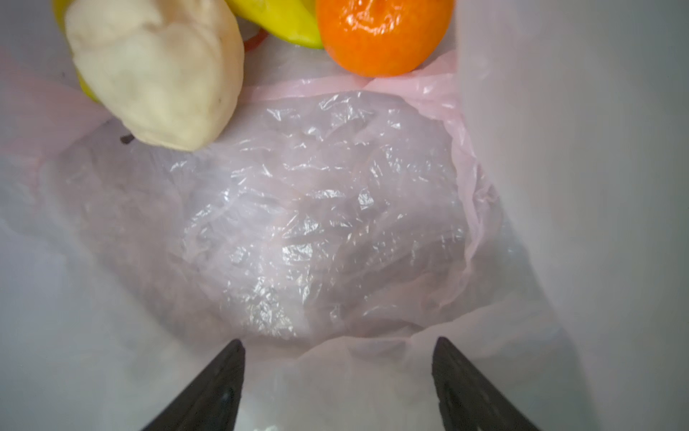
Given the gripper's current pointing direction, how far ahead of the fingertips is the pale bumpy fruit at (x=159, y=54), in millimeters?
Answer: About 49 mm.
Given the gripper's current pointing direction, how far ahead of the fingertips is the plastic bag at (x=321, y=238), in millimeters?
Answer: About 54 mm.
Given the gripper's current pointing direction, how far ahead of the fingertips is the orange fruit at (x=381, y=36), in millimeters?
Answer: About 59 mm.
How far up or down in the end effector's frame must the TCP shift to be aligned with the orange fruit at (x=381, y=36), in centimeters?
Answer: Up 10.5 cm.
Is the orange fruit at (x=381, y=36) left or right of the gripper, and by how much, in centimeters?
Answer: Right 1.7 cm.
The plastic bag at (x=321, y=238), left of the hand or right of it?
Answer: Left.
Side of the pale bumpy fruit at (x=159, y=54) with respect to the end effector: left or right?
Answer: Left.
